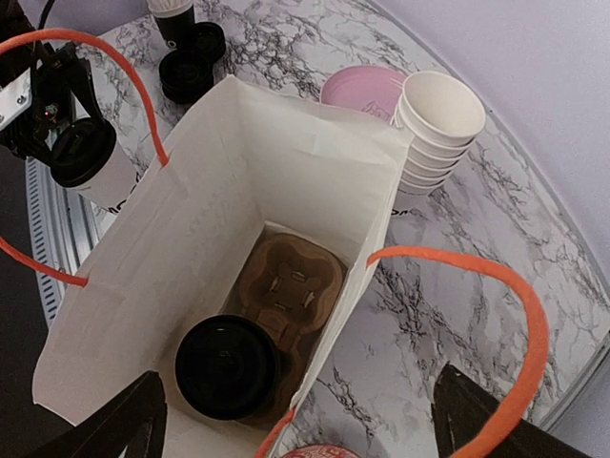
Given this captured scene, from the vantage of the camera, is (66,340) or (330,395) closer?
(66,340)

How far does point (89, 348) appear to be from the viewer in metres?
0.149

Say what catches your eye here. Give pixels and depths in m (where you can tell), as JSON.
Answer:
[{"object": "seated cup", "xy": [227, 366], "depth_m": 0.233}, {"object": "cardboard carrier", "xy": [291, 277], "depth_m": 0.382}, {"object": "orange handle", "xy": [477, 262]}, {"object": "held cup", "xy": [108, 182], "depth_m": 0.318}]

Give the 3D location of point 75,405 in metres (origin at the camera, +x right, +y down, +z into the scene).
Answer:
(-0.119, 0.096, 0.131)

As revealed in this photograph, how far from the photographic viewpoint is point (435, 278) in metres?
0.412

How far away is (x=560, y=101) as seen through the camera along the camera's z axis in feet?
1.329

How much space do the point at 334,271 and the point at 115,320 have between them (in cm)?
24.9

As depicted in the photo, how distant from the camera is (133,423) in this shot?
6.3 cm

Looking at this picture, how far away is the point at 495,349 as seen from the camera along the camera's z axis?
37.5cm

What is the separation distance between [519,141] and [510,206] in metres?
0.163

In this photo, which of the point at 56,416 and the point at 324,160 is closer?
the point at 324,160

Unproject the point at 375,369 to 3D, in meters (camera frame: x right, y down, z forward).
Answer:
(0.094, 0.172, 0.365)

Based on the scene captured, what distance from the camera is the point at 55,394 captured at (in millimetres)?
118

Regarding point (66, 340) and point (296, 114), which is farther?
point (296, 114)

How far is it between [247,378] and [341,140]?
7.16 inches

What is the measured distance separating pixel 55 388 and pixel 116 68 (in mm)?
645

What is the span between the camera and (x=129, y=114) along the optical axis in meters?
0.503

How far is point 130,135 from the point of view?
48.4cm
